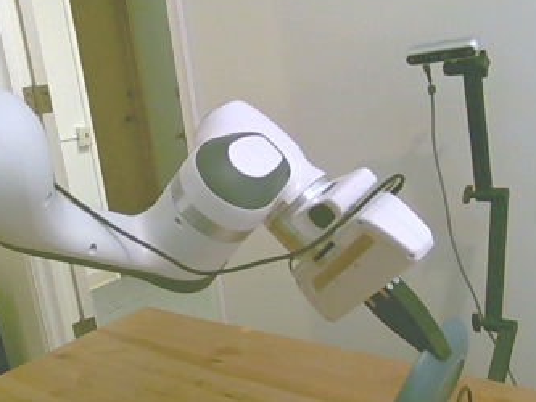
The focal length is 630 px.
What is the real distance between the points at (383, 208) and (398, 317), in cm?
13.2
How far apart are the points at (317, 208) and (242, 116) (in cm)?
12.9
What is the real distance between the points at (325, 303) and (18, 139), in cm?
39.8
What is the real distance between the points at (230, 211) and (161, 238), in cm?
8.8
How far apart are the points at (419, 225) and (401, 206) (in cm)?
2.4
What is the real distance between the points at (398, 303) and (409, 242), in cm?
9.2
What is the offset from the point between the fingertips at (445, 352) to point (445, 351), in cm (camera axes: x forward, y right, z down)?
-0.9, -0.3, -0.3
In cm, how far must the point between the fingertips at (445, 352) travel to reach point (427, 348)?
2.0
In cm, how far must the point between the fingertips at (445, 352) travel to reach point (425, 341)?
2.7
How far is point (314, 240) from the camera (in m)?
0.634
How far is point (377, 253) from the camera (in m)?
0.610
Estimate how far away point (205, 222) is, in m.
0.585
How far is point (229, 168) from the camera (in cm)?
56.8
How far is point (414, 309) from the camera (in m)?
0.646
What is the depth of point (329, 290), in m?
0.703
